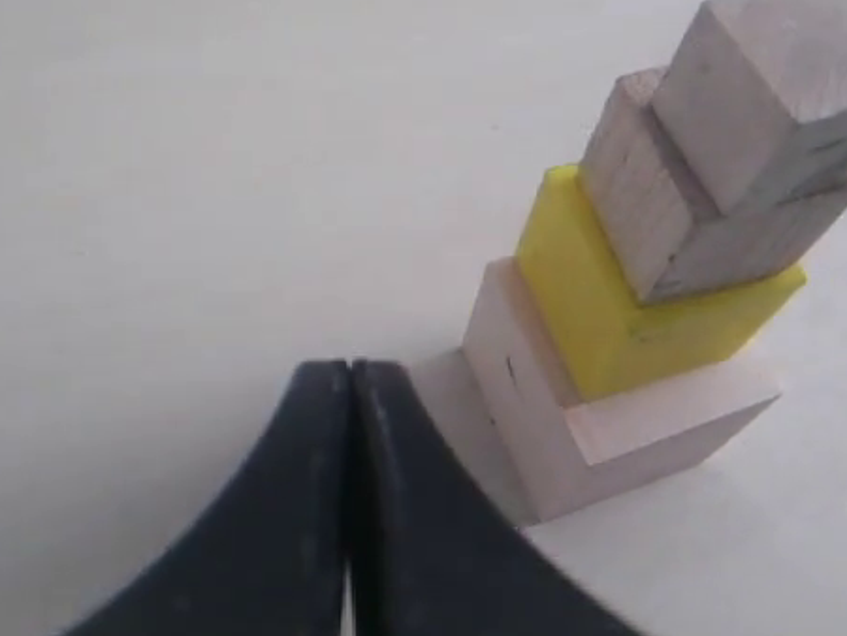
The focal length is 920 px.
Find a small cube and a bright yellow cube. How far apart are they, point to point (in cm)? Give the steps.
Small cube: at (789, 85), depth: about 20.9 cm
Bright yellow cube: at (618, 347), depth: about 28.7 cm
Offset in the image plane: about 7.4 cm
Depth offset = 28.7 - 20.9 = 7.8 cm
Total distance = sqrt(offset in the image plane^2 + depth offset^2) = sqrt(7.4^2 + 7.8^2) = 10.8 cm
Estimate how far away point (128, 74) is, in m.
0.50
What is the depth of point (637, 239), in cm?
26.8
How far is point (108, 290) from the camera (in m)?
0.43
